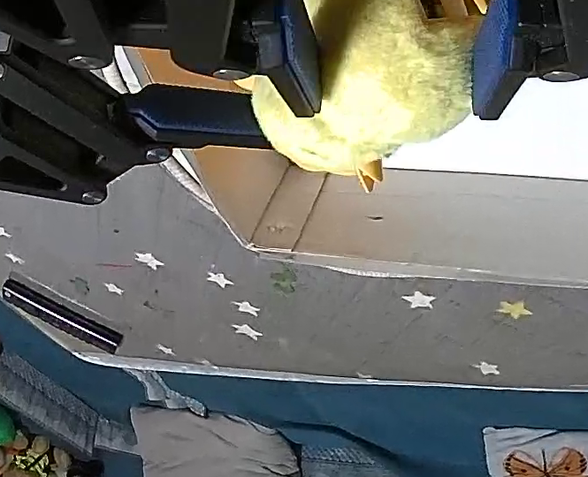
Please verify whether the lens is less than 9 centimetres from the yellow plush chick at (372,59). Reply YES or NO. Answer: NO
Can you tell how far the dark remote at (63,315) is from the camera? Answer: 76.9 centimetres
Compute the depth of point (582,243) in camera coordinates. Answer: 31.7 centimetres
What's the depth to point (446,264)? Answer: 33.9 centimetres
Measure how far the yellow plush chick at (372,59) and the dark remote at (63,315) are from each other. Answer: 70.5 centimetres
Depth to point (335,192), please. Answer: 39.3 centimetres
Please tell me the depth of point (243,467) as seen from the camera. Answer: 204.3 centimetres
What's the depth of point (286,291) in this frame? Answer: 56.1 centimetres
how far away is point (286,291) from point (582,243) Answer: 29.2 centimetres
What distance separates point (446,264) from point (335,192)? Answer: 8.8 centimetres
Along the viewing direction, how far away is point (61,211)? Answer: 57.9 centimetres
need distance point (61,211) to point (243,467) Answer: 165.1 centimetres
